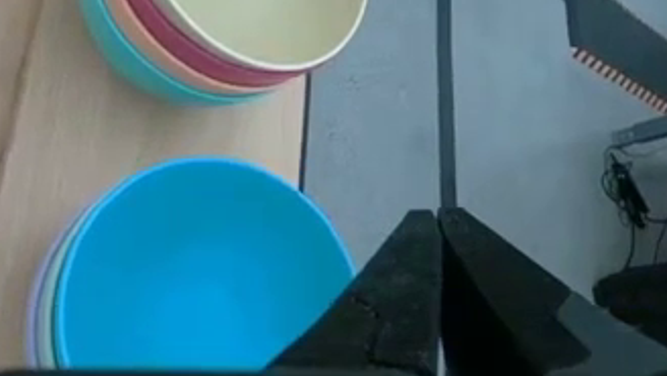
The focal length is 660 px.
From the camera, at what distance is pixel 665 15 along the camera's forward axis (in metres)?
3.29

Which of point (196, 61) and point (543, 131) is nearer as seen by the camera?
point (196, 61)

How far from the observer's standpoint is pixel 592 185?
96.48 inches

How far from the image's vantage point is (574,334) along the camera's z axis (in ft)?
0.21

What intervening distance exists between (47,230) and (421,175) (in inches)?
60.80

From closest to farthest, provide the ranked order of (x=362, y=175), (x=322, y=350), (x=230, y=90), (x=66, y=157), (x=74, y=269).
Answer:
(x=322, y=350)
(x=74, y=269)
(x=230, y=90)
(x=66, y=157)
(x=362, y=175)

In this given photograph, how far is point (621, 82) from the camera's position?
2772mm

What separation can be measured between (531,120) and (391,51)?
2.235 feet

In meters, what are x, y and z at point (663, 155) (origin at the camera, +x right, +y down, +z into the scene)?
(1.431, -0.140, 2.774)

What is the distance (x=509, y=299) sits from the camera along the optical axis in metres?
0.07

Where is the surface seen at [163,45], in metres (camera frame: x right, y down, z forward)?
(-0.086, -0.072, 0.332)

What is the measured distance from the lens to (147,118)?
0.43 meters

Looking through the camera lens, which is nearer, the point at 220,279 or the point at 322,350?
the point at 322,350

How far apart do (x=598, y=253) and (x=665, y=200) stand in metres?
0.59

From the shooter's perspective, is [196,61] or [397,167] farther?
[397,167]

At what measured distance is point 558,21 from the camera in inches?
101.08

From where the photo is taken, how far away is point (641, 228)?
258.3 centimetres

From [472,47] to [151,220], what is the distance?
1.97m

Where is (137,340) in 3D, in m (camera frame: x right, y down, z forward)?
(-0.102, 0.079, 0.359)

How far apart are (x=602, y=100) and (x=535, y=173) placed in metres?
0.67

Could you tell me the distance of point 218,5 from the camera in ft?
1.36

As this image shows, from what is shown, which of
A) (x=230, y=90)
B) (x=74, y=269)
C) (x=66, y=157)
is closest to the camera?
(x=74, y=269)

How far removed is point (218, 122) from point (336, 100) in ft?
4.20
